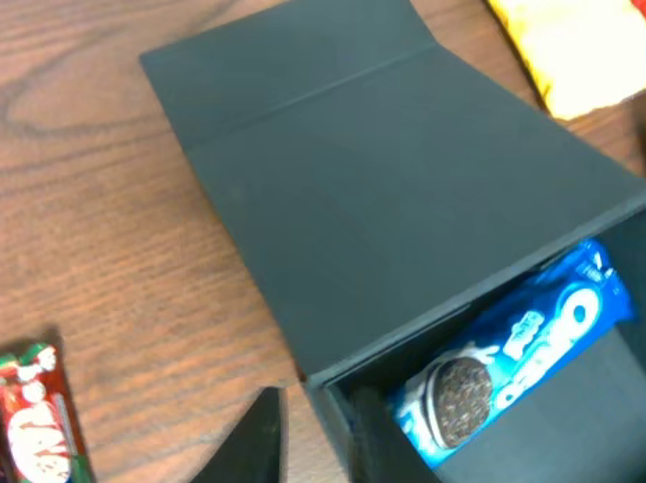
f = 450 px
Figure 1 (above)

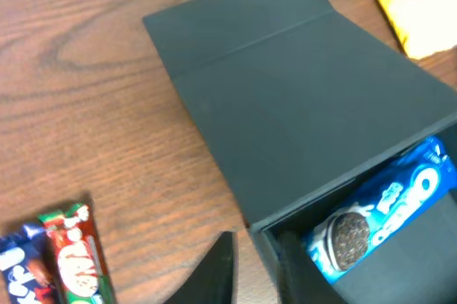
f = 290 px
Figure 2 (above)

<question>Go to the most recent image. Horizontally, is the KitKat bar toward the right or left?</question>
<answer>left</answer>
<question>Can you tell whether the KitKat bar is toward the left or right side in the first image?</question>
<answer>left</answer>
